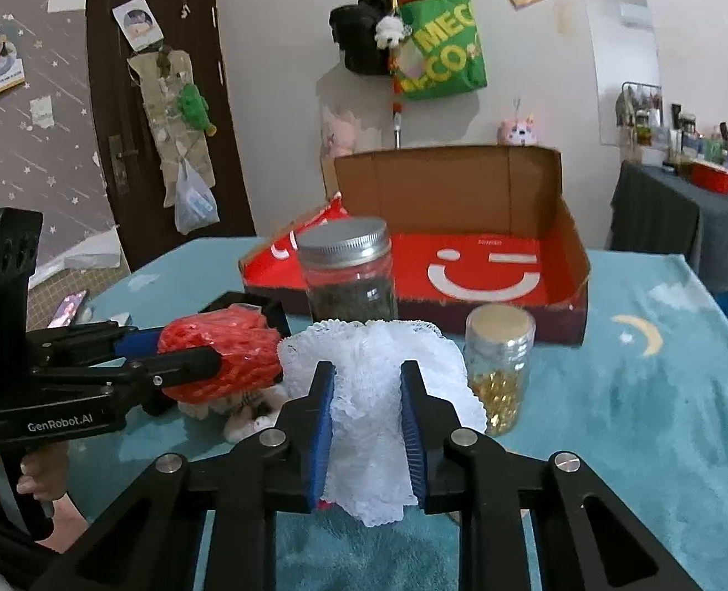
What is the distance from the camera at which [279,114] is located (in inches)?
58.53

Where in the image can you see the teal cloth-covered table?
[645,430]

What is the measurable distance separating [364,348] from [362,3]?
4.749 ft

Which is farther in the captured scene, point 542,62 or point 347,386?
point 542,62

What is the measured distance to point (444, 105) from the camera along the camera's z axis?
1.173 m

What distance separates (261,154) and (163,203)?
1.960ft

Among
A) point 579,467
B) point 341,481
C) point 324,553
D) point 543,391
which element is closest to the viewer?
point 579,467

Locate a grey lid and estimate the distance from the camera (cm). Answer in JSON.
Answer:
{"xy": [344, 243], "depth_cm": 18.3}

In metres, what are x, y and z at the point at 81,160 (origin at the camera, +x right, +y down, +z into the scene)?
(-1.054, -0.490, 0.874)

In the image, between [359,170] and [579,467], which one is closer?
[579,467]

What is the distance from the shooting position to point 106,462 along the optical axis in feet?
0.643

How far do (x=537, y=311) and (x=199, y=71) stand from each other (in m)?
1.840

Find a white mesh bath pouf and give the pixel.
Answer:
[373,407]

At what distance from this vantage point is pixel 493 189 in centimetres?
45.6

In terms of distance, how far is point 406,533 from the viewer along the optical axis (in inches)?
5.88

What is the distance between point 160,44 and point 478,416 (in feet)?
5.992

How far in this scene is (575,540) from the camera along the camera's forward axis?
40 millimetres

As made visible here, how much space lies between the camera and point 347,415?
102 mm

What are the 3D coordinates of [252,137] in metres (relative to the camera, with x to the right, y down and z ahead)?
(-0.594, -0.836, 1.614)

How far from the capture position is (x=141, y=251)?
48.69 inches
